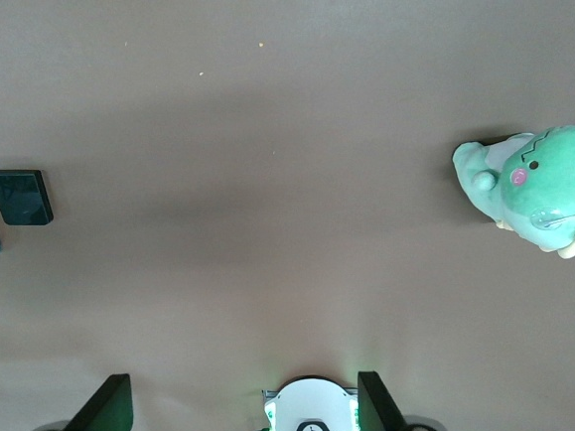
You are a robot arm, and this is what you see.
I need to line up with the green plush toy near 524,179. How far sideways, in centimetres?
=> About 26.5 cm to the right.
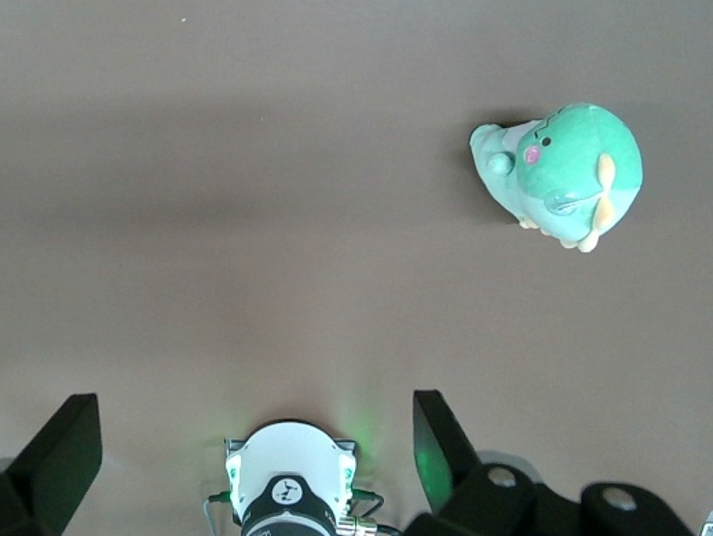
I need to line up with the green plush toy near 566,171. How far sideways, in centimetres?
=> About 24.7 cm to the right.
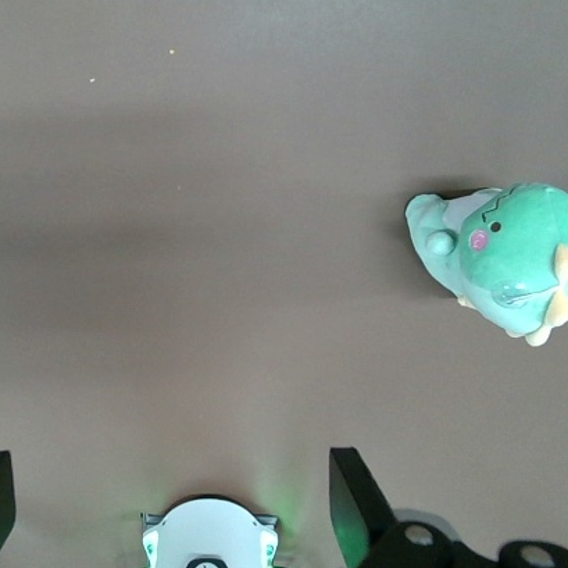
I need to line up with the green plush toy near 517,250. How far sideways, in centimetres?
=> About 25.0 cm to the right.
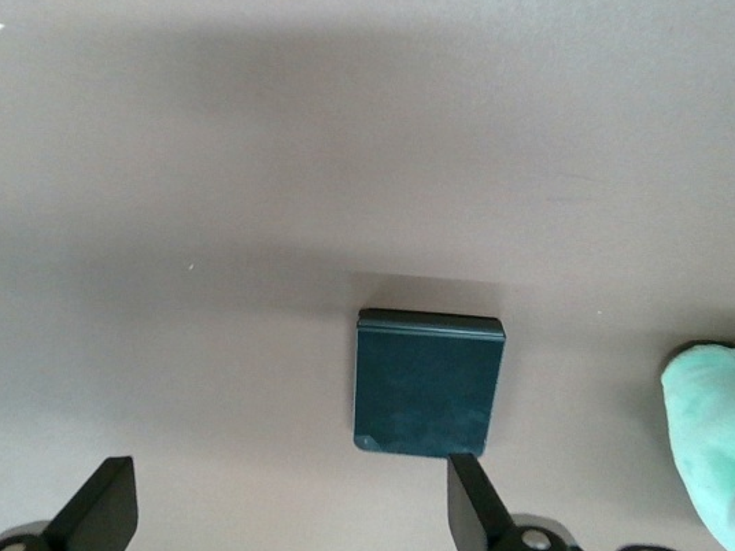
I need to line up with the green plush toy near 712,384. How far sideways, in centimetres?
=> About 17.9 cm to the right.
